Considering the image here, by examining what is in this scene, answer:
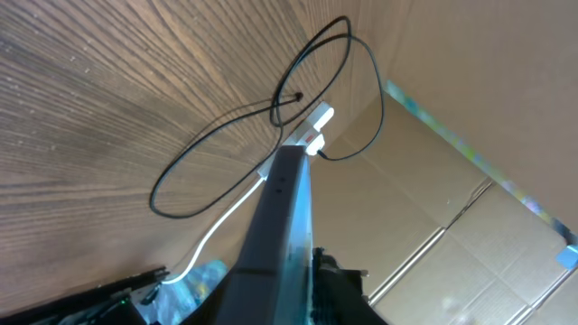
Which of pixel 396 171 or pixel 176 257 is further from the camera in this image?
pixel 396 171

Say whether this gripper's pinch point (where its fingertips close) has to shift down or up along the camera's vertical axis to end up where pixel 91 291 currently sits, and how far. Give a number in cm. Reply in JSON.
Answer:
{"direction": "down", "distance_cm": 16.0}

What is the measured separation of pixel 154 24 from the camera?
21.1 centimetres

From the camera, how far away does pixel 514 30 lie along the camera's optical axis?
47.1 cm

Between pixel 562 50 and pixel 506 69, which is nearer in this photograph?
pixel 562 50

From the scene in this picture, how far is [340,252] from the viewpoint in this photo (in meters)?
0.965

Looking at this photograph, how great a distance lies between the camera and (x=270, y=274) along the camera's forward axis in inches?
2.59

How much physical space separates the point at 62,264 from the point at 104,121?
217 millimetres

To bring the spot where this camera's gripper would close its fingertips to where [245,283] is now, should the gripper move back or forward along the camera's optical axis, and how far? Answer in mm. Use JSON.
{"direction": "back", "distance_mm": 32}

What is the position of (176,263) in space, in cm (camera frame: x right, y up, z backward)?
(-25.9, -23.0, -67.0)

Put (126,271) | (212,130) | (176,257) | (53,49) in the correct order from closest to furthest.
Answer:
(53,49) < (212,130) < (126,271) < (176,257)

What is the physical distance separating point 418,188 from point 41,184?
37.38 inches

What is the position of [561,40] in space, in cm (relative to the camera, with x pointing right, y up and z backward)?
(40.1, 18.1, -43.0)

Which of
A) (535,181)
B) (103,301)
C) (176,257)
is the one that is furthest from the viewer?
(535,181)

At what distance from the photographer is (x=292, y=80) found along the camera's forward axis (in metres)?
0.438

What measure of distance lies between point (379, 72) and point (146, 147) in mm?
657

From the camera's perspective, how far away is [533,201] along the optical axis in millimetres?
872

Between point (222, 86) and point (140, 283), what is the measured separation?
1.370 feet

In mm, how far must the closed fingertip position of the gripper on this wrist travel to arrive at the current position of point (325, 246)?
921

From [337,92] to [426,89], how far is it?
338 mm

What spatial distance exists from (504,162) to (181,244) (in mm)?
871

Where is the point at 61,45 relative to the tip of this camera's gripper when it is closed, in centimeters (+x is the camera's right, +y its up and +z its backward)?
(-13.8, 10.5, -8.1)

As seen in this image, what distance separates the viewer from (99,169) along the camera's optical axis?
27.5 centimetres

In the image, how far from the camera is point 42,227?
10.76 inches

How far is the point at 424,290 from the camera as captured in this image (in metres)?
0.905

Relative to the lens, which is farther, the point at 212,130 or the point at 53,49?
the point at 212,130

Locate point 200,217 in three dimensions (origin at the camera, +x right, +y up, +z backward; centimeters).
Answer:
(-17.3, -10.4, -56.4)
